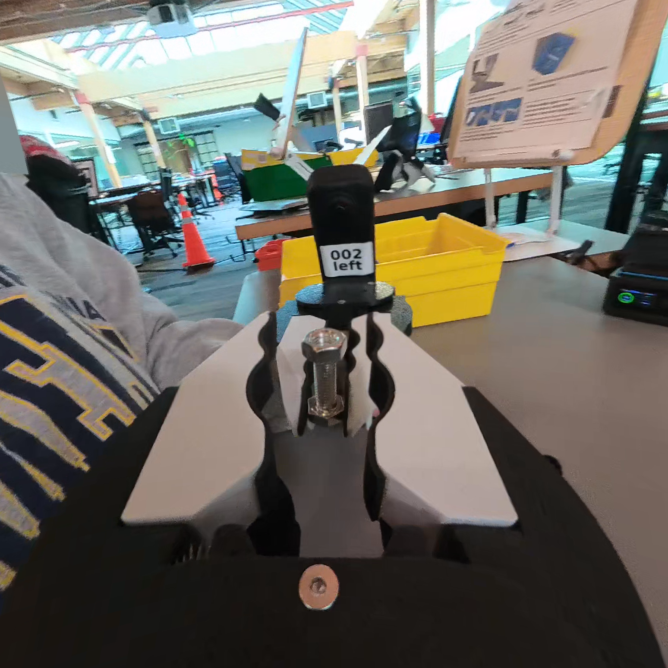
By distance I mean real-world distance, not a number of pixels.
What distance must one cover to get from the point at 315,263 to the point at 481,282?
0.285 metres

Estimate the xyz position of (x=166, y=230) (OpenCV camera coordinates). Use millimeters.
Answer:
(-2117, -1302, 4364)

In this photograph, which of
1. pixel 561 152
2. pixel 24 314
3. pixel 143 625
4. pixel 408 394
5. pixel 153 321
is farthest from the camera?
pixel 561 152

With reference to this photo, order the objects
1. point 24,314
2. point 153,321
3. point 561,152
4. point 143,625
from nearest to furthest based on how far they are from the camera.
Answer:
point 143,625 < point 24,314 < point 153,321 < point 561,152

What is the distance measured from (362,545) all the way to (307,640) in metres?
0.213

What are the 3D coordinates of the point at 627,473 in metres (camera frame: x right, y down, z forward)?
(0.210, 0.100, 0.253)

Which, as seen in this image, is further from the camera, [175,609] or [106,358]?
[106,358]

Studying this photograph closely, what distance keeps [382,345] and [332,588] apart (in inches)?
2.85

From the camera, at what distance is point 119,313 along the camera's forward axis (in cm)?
33.3

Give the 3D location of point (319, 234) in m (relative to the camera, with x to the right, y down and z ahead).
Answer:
(-0.010, -0.072, 0.256)

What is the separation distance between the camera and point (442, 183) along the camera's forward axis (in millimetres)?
917

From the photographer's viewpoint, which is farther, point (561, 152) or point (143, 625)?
point (561, 152)

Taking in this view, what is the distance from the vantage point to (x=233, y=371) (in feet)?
0.323

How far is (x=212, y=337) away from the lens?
0.381 m

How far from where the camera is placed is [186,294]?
2.963 m

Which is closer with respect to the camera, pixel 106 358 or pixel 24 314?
pixel 24 314

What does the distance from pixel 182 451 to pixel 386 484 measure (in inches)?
1.73

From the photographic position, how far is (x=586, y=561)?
0.057 metres

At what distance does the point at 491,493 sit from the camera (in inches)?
2.64

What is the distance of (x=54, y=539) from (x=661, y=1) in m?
0.796

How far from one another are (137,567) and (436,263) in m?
0.427

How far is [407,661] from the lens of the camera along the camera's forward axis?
0.138 ft

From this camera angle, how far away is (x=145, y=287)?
3349mm
